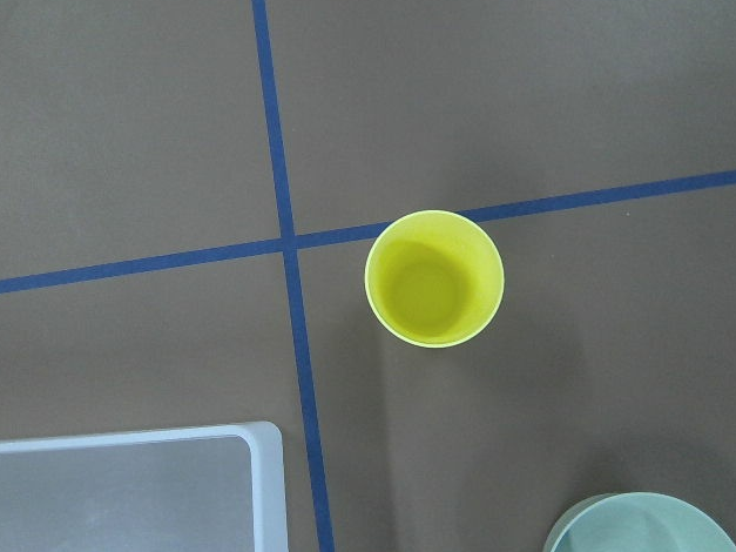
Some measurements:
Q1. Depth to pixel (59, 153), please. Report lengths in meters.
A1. About 0.409 m

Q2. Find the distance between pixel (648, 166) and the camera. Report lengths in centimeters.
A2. About 38.5 cm

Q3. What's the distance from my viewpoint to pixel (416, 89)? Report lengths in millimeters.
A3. About 402 mm

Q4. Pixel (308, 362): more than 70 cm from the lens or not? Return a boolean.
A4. False

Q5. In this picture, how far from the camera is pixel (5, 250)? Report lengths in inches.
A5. About 15.8 in

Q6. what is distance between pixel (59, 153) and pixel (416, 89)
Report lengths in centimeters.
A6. About 27.1 cm

